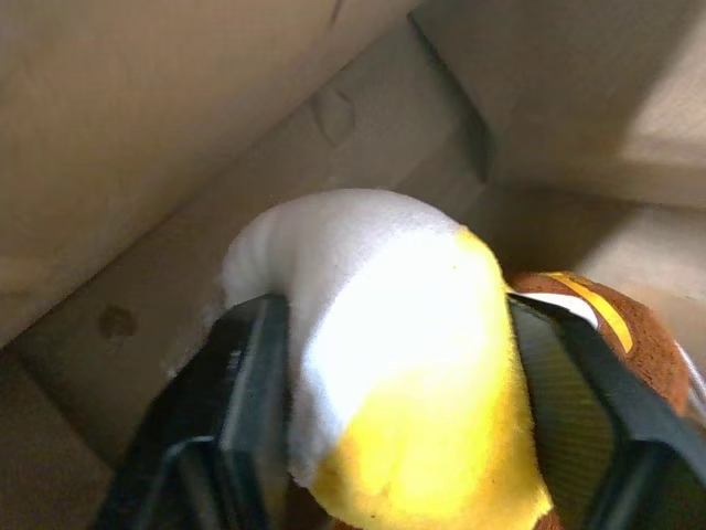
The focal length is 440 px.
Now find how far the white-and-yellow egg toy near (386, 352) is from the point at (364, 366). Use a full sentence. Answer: The 3D distance between the point at (364, 366) and the white-and-yellow egg toy near (386, 352) comes to 0.4 cm.
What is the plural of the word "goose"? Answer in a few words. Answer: The plural is "geese"
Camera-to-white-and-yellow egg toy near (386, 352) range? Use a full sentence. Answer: The white-and-yellow egg toy near (386, 352) is at a depth of 7.0 cm.
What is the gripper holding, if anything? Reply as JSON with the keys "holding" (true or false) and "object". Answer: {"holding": true, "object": "white and yellow soft toy"}
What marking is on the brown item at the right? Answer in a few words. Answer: A curved yellow-orange stripe
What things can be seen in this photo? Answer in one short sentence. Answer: A white and yellow soft item between two dark gripper fingers, a brown fuzzy item, and a cardboard box around them.
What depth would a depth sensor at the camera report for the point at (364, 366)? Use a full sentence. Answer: The z-distance from the camera to the point at (364, 366) is 7.0 cm.
